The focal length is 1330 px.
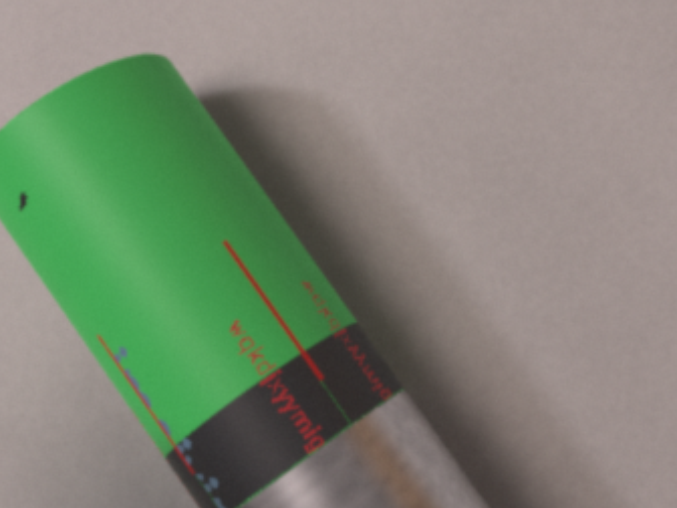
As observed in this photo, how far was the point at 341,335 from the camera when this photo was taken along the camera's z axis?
4.72 inches

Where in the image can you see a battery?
(262,386)

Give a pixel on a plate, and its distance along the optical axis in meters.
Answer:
[553, 136], 0.130 meters

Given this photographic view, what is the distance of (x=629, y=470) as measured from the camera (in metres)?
0.129

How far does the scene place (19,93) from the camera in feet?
0.466

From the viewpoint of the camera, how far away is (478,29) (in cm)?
13.2

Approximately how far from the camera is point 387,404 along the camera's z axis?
0.389 feet

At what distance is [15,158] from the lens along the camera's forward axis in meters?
0.120
